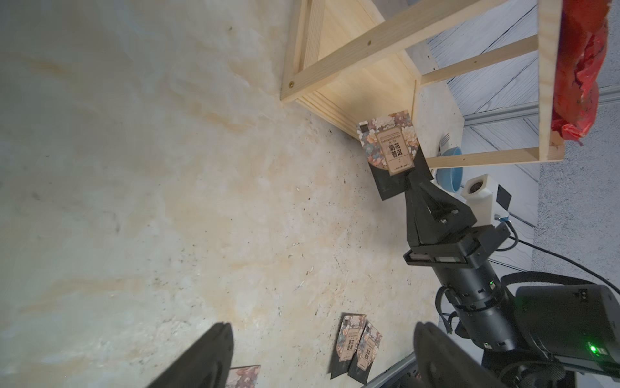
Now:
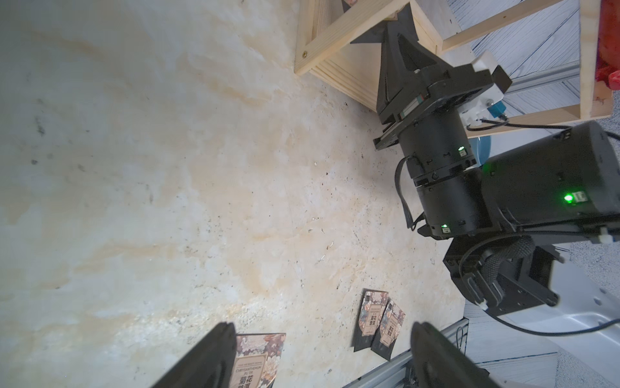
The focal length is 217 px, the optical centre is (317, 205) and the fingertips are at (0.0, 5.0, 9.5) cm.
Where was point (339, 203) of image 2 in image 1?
[320, 228]
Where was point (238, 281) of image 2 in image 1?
[211, 312]
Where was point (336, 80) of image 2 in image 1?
[322, 109]
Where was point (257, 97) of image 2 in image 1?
[241, 123]
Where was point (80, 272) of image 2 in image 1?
[26, 313]
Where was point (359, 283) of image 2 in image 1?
[338, 307]
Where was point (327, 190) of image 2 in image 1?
[309, 215]
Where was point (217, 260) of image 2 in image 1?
[189, 291]
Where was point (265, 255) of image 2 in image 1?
[242, 284]
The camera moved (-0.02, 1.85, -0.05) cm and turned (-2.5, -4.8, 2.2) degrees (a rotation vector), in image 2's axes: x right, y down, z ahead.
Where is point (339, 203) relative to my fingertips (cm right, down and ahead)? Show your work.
In image 1: (320, 228)
Lens distortion: small, but non-square pixels can throw off triangulation
Estimated depth ≈ 30.1 cm
Right of the camera = (x - centre x) × depth / focal length = (339 - 317) × 30.1 / 217 = 3.1 cm
Down from the camera = (y - centre y) × depth / focal length = (203 - 205) × 30.1 / 217 = -0.3 cm
From the fingertips = (right, down, depth) - fingertips = (3.1, -0.3, 30.1) - (0.0, 5.0, 9.5) = (3.1, -5.3, 20.6) cm
Would the fingertips close on that exact spot? no
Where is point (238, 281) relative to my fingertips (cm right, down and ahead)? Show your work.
In image 1: (211, 312)
Lens distortion: small
Without the rotation = (211, 312) rotated by (2.5, 4.8, -2.2) degrees = (238, 300)
Parallax in y = 300 - 281 = 19 px
Pixels from centre = 300 - 205 = 95 px
Depth = (focal length × move down - pixels from centre × move ahead) / parallax = (217 × 1.85 - 95 × (-0.05)) / 19 = (401.45 - (-4.75)) / 19 = 406.2 / 19 = 21.4 cm
Right of the camera ≈ -7.8 cm
Down from the camera ≈ 7.0 cm
From the fingertips = (right, down, depth) - fingertips = (-7.8, 7.0, 21.4) - (0.0, 5.0, 9.5) = (-7.8, 2.0, 11.9) cm
Would the fingertips close on that exact spot? no
